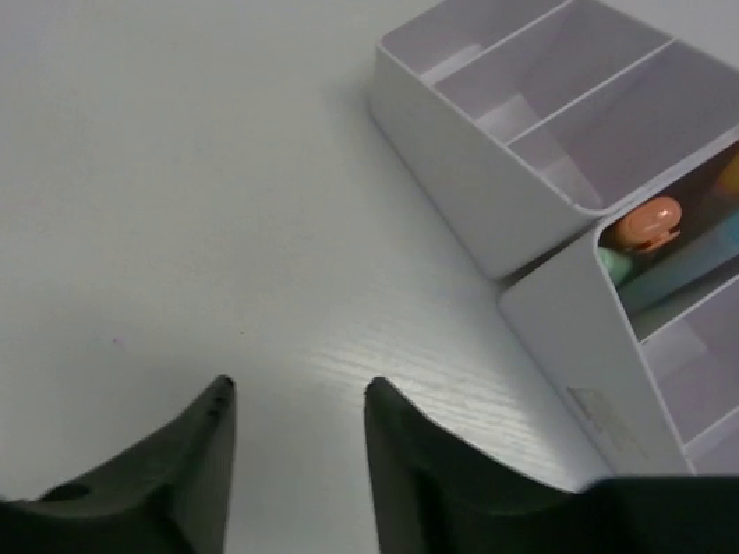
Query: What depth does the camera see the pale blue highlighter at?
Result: Around 8.5 in.
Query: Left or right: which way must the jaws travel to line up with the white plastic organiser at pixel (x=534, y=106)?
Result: Right.
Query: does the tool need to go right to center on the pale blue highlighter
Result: Yes.
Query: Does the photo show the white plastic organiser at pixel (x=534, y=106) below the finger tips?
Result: No.
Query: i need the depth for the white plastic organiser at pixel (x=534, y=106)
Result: Around 13.5 in.
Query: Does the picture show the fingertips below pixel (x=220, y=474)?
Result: No.
